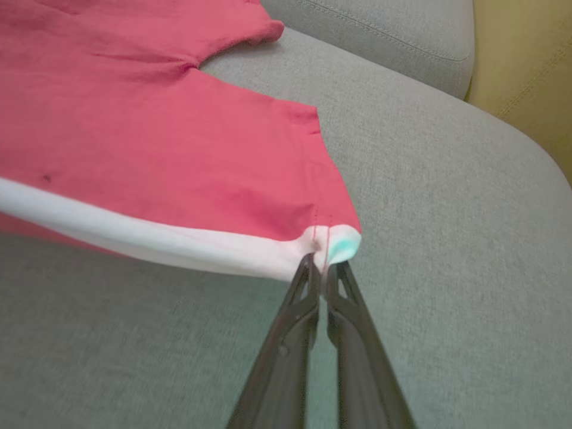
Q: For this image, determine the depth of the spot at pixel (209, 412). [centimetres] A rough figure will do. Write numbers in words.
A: thirteen centimetres
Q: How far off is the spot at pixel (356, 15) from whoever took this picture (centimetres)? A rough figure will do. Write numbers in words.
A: forty-three centimetres
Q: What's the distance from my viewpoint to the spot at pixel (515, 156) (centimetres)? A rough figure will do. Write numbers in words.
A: twenty-nine centimetres
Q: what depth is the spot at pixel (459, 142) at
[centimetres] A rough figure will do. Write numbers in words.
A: twenty-seven centimetres
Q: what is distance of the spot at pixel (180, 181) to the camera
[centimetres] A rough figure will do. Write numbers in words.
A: sixteen centimetres
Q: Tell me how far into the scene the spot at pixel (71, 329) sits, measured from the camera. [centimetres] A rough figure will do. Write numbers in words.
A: fourteen centimetres
